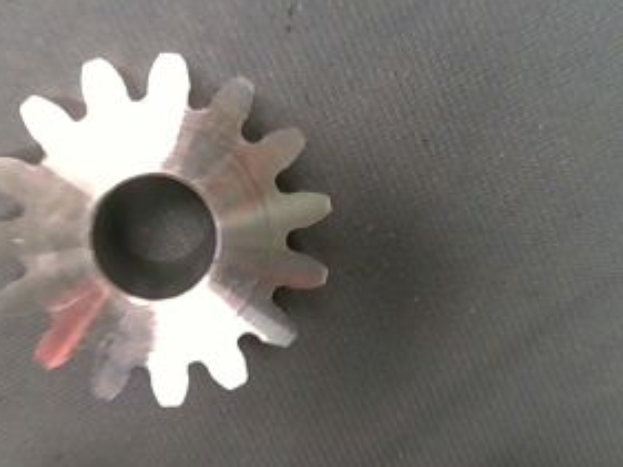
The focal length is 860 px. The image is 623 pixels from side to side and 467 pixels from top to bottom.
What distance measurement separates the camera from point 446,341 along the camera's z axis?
0.14 m

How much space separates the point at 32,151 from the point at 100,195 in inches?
0.57

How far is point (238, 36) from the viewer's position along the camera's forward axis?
0.12m

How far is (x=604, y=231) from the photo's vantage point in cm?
13.6

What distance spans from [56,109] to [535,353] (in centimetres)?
8.1

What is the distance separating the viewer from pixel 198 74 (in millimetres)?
123

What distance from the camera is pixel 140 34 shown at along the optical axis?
122 mm

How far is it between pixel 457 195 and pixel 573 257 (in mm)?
21

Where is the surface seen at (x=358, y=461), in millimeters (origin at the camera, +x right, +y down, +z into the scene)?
(7, 37, 135)

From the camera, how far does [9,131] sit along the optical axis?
120 mm

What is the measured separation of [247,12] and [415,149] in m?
0.03

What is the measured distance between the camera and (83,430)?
12.8cm

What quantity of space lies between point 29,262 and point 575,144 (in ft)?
0.27

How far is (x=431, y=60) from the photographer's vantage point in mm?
129

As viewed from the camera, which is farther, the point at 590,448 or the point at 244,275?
the point at 590,448

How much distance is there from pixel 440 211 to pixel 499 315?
0.02 meters

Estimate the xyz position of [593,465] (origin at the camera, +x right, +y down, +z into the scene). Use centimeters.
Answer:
(4.6, 3.8, 14.1)

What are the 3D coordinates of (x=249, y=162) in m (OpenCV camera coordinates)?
(-0.009, -0.009, 0.119)

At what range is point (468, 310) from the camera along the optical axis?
5.29 inches
